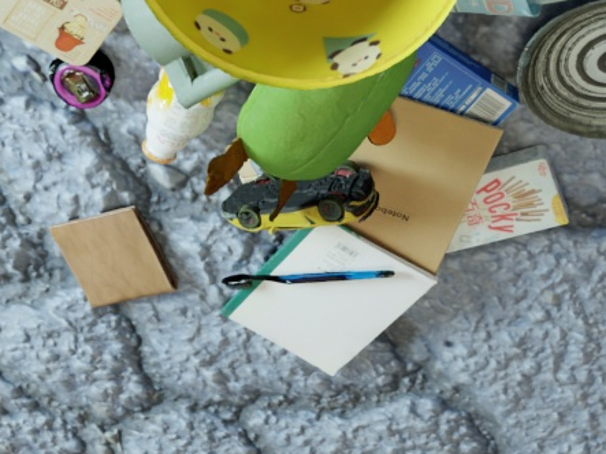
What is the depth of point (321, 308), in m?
1.314
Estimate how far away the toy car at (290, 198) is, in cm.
119.7
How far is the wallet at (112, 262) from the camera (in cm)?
132.4
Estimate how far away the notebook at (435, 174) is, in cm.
122.3
